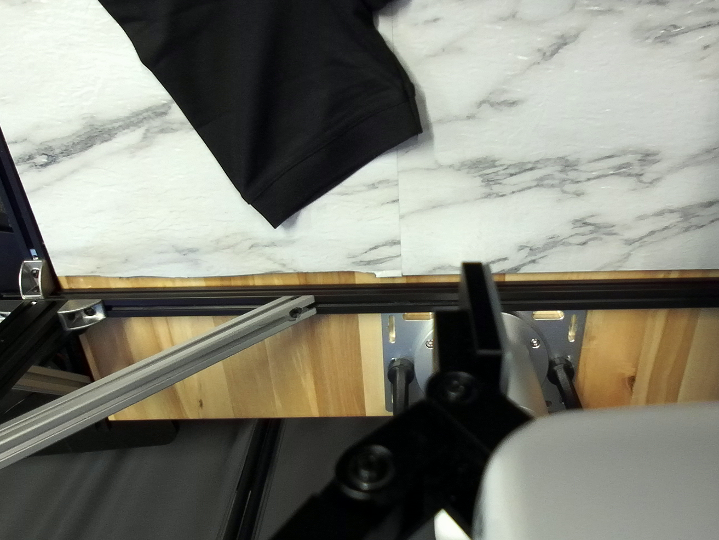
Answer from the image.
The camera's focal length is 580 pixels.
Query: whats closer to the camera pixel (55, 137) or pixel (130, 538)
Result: Pixel (55, 137).
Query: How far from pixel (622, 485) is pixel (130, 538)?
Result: Approx. 963 millimetres.
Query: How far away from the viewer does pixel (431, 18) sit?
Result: Approx. 404 millimetres.
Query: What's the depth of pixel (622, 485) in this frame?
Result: Approx. 67 millimetres.
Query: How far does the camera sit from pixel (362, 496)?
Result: Approx. 92 millimetres.
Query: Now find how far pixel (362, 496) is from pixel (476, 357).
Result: Approx. 34 millimetres.
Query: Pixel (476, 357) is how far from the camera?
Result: Approx. 109 millimetres.
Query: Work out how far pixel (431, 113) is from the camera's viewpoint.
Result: Approx. 435 millimetres.
